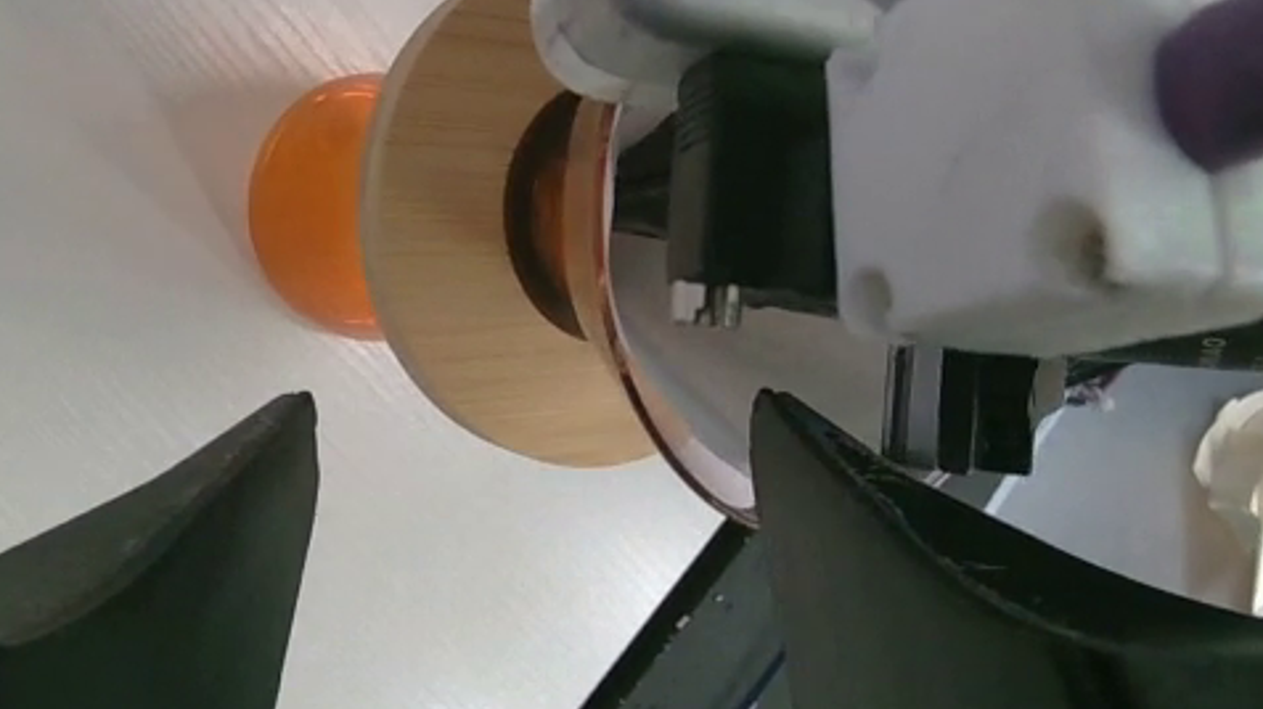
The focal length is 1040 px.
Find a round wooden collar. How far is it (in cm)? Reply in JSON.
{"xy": [467, 83], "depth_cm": 22.4}
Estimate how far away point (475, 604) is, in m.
0.39
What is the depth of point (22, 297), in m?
0.30
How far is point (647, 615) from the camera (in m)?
0.44
